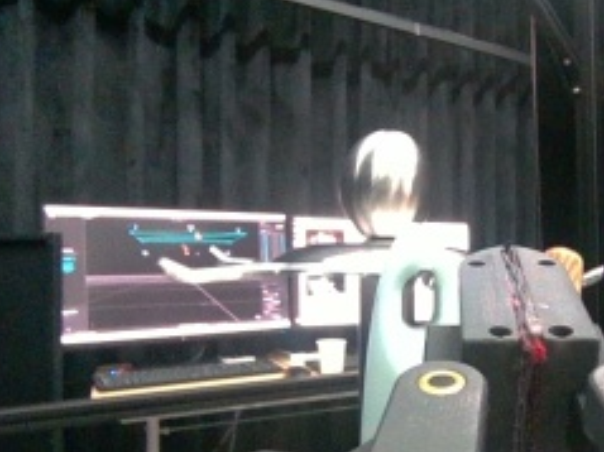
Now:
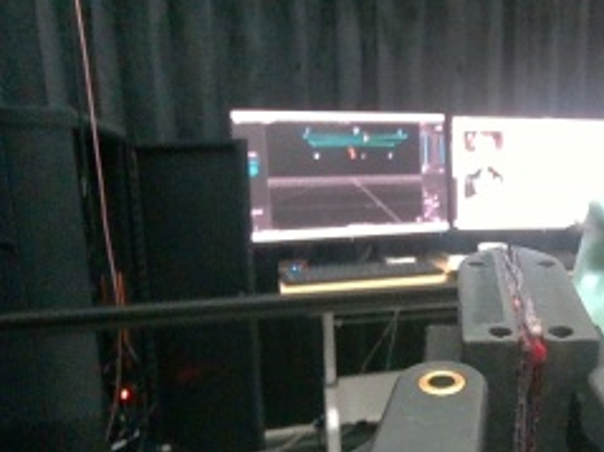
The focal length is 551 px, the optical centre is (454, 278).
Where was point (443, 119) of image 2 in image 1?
[284, 219]
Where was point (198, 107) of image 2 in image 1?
[7, 200]
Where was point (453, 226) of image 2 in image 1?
[295, 323]
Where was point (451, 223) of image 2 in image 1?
[292, 320]
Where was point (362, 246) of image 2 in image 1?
[194, 346]
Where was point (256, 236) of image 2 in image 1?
[68, 338]
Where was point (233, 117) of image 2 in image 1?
[47, 211]
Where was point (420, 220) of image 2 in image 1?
[260, 318]
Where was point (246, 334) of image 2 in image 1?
[48, 450]
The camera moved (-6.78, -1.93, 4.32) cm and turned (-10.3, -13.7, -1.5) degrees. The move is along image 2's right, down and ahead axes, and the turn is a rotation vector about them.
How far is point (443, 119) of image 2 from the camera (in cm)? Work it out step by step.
Match in image 1: (284, 219)
Lens distortion: small
Without the rotation = (284, 219) rotated by (10.3, 13.7, 1.5) degrees = (420, 117)
Disparity in x = 420 - 443 = -23 px
Pixels from centre = 420 - 454 = -34 px
Depth = (focal length × move right - pixels from centre × move ahead) / disparity = (551 × (-6.78) - (-34) × 4.32) / (-23) = (-3735.78 - (-146.88)) / (-23) = -3588.9 / (-23) = 156.0 cm
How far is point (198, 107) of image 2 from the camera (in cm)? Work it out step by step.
Match in image 1: (7, 200)
Lens distortion: too large to triangulate
Depth ≈ 170.7 cm
